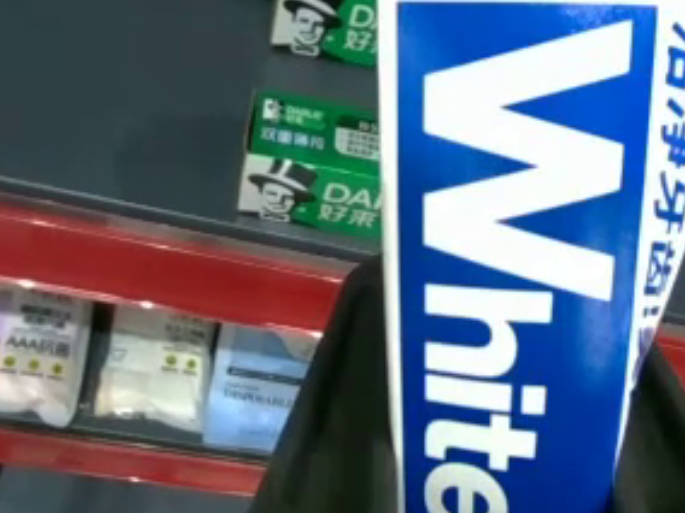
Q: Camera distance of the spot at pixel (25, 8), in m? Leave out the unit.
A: 0.380
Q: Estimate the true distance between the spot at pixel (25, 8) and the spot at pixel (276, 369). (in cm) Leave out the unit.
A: 40.5
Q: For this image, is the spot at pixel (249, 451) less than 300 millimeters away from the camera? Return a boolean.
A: False
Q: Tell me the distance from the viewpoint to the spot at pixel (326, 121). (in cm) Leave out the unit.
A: 32.2
